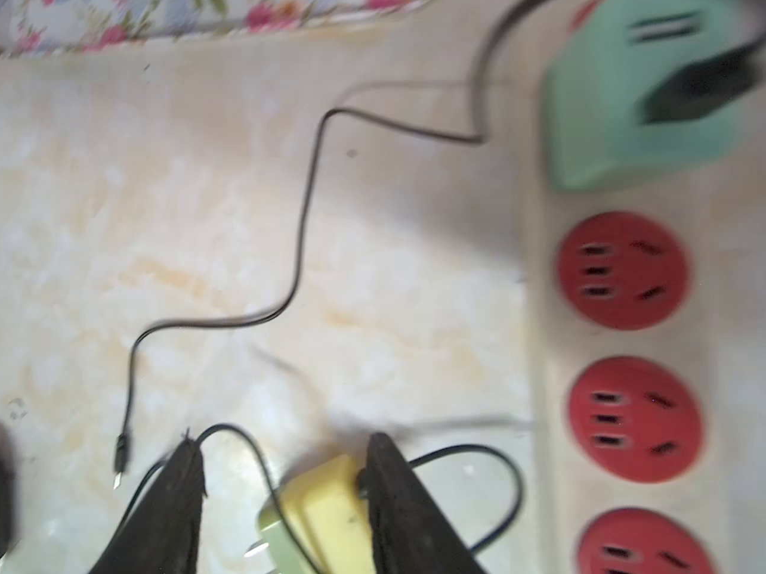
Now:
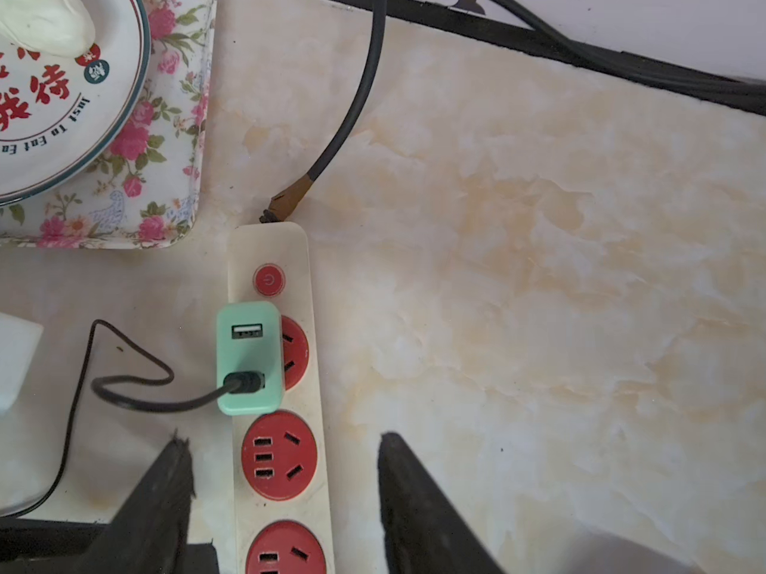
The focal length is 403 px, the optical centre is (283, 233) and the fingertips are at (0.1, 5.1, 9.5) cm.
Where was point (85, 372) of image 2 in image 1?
[312, 183]
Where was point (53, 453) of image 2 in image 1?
[285, 266]
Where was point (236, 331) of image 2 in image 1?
[637, 34]
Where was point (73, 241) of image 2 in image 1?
[290, 22]
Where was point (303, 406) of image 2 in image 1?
[665, 206]
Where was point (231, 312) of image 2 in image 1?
[625, 2]
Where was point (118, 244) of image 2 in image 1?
[347, 16]
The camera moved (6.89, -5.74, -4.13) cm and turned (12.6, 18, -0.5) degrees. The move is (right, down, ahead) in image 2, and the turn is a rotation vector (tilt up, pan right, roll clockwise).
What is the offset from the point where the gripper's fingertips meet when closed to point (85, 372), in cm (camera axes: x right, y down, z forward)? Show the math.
Match in image 1: (312, 183)
Lens distortion: small, but non-square pixels can throw off triangulation
Depth by eye ≈ 23.7 cm
Right of the camera ≈ -11.7 cm
Down from the camera ≈ 7.7 cm
Offset = (right, down, depth) − fingertips = (-11.7, 7.7, 23.7) − (0.1, 5.1, 9.5) = (-11.8, 2.6, 14.2) cm
Would closing now pinch that exact spot? no
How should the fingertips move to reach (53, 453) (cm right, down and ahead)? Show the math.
Match in image 1: (285, 266)
Lens distortion: small
Without the rotation = (285, 266) rotated by (-12.6, -18, 0.5) degrees = (150, 363)
Disparity in x = 150 − 53 = 97 px
Pixels from centre = 150 − 283 = -133 px
Depth = (focal length × move right − pixels from centre × move ahead) / disparity = (403 × 6.89 − (-133) × (-4.13)) / 97 = (2776.67 − 549.29) / 97 = 2227.38 / 97 = 23.0 cm
Right of the camera ≈ -13.1 cm
Down from the camera ≈ 11.8 cm
Offset = (right, down, depth) − fingertips = (-13.1, 11.8, 23.0) − (0.1, 5.1, 9.5) = (-13.2, 6.7, 13.5) cm
Would closing now pinch that exact spot? no
